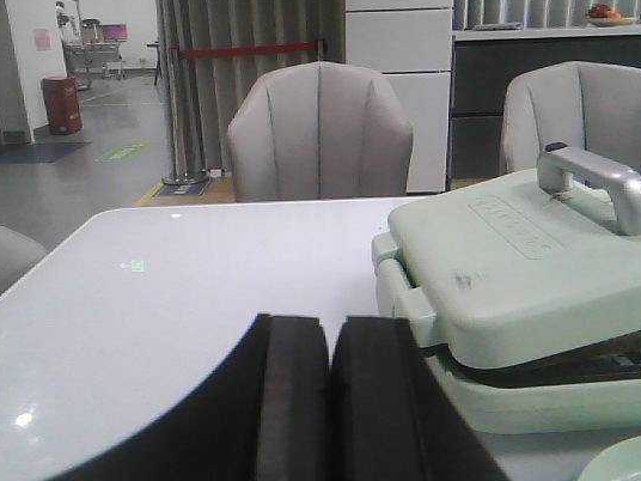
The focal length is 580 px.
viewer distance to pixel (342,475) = 0.07 meters.
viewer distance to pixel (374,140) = 1.55 meters.
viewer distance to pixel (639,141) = 1.34 meters.
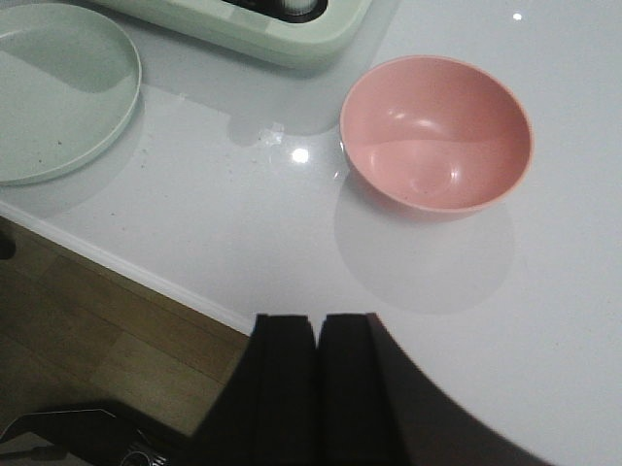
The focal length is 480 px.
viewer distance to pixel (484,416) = 0.31 meters.
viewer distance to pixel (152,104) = 0.41 meters.
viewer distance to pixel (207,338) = 1.10 meters.
